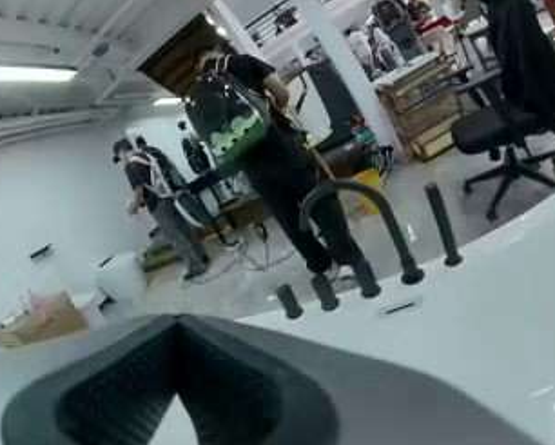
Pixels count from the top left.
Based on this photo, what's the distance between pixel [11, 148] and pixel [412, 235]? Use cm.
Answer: 382.4 centimeters
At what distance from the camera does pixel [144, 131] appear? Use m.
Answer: 3.675 meters
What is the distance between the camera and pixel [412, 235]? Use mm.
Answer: 1709 millimeters
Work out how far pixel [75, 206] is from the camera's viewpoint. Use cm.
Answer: 269.1 centimeters
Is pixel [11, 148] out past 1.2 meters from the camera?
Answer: Yes
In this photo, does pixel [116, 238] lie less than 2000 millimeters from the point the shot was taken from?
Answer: No
